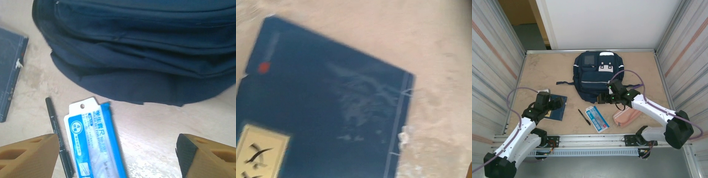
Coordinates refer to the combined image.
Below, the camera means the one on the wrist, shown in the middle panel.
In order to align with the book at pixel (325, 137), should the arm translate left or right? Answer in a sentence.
Horizontally, the book at pixel (325, 137) is offset from the gripper to the left.
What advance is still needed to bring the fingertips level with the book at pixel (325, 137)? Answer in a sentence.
Looking down the gripper's axis, the fingertips are behind the book at pixel (325, 137) by 7.1 centimetres.
